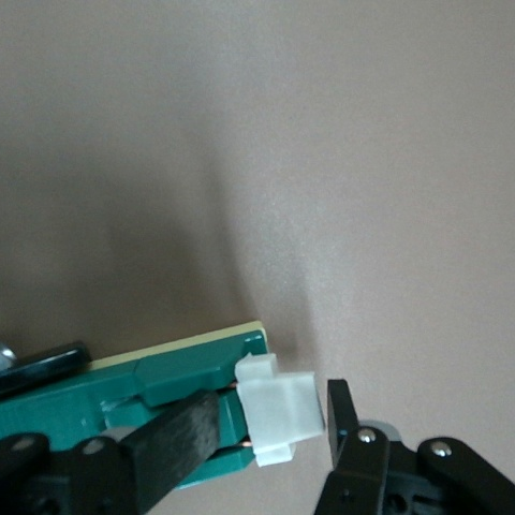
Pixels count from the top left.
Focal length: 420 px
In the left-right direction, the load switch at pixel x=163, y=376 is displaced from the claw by 3.6 cm to the left.
